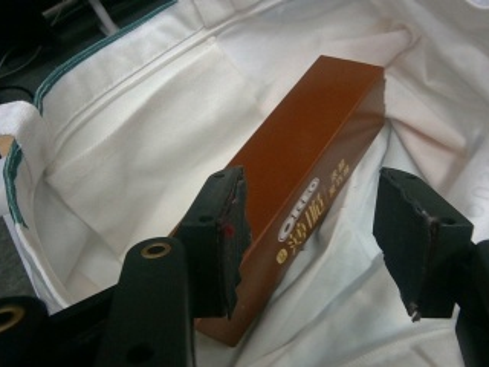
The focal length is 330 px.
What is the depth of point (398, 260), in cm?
8.9
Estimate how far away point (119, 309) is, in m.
0.056
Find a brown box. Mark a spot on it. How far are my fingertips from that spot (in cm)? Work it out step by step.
Where the fingertips would meet: pixel (309, 205), depth ≈ 11.4 cm
Brown box: pixel (300, 156), depth ≈ 18.7 cm
Ahead = object depth - fingertip depth = 18.7 - 11.4 = 7.3 cm
Right of the fingertips ≈ 0.1 cm
Down from the fingertips ≈ -2.3 cm
Distance = √(ahead² + right² + down²) = √(7.3² + 0.1² + (-2.3)²) = 7.7 cm
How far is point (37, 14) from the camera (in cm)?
162.9
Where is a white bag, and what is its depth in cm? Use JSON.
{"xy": [152, 107], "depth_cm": 22.0}
